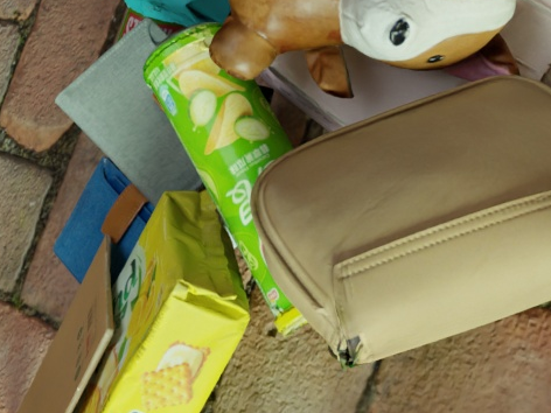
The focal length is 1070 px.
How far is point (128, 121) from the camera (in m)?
0.822
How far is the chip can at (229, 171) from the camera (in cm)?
74.3
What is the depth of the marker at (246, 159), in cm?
82.3
